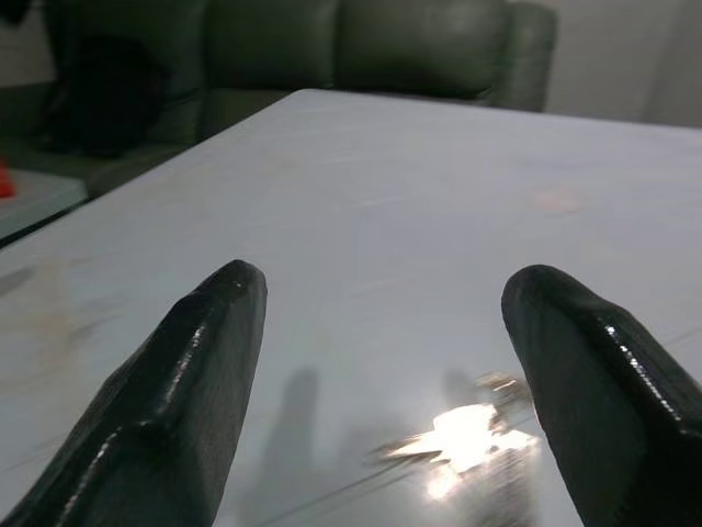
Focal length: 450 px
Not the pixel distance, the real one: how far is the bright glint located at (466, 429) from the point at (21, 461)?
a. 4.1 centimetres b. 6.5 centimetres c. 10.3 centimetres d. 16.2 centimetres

d.

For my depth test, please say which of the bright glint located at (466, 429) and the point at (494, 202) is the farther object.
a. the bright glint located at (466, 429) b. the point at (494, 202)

b.

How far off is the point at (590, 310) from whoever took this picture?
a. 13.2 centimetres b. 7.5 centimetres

b.

